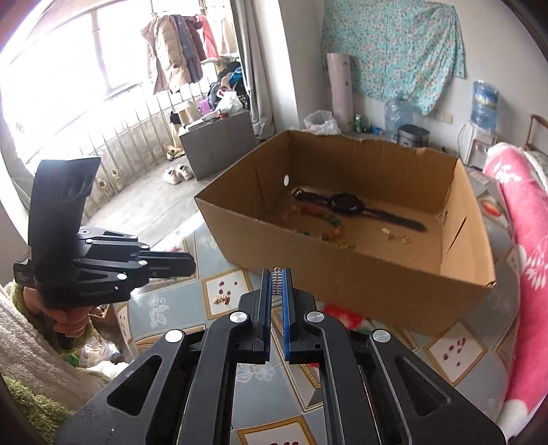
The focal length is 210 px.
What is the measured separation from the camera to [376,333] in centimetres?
6.4

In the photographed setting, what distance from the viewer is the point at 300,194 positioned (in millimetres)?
365

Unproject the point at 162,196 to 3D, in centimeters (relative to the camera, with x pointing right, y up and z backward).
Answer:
(-94.9, 23.9, -152.5)

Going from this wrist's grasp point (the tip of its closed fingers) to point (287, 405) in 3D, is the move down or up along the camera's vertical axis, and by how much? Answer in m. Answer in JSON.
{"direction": "down", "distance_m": 0.127}

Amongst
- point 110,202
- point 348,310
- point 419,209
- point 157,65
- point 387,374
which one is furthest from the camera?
point 110,202

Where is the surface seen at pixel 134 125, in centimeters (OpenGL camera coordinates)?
(-157.6, 110.4, -170.8)

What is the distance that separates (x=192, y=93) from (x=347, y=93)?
167.1 cm

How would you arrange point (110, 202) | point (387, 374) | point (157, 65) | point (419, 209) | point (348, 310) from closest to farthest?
point (387, 374) → point (348, 310) → point (419, 209) → point (157, 65) → point (110, 202)

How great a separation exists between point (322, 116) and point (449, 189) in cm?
172.7

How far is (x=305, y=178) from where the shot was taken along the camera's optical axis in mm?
381

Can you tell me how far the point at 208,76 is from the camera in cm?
187.9

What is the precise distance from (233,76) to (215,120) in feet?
2.265

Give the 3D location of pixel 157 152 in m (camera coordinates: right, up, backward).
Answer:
(-1.401, 0.852, -2.029)

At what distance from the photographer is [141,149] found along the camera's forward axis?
6.187ft

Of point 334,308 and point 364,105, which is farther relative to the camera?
point 364,105

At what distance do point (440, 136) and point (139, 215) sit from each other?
2.718 meters

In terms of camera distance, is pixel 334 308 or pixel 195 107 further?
pixel 195 107

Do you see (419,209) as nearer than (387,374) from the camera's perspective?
No

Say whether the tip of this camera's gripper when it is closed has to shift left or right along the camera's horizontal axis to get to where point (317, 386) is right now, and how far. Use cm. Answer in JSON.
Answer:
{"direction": "right", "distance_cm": 3.4}

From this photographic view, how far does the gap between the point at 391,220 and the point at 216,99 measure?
5.758 ft

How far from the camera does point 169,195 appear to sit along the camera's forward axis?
4.986 ft

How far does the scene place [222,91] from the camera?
1.480 meters

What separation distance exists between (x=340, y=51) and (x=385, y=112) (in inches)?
28.97

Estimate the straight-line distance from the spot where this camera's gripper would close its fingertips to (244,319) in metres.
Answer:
0.057

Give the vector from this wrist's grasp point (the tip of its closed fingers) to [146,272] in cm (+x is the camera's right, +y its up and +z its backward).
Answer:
(-13.2, -0.9, -4.5)

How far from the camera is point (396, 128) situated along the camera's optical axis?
1.525 m

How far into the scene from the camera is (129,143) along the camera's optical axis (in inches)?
68.85
